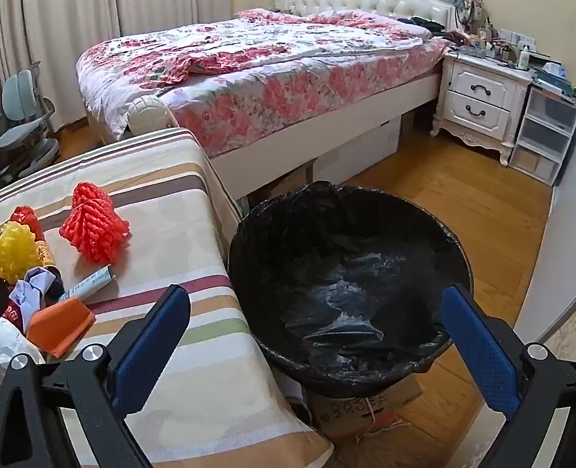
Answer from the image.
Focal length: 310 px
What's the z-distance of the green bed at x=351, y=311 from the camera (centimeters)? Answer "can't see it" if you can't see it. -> can't see it
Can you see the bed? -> Yes.
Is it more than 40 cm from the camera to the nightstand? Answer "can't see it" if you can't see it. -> Yes.
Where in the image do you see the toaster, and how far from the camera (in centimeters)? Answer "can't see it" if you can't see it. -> can't see it
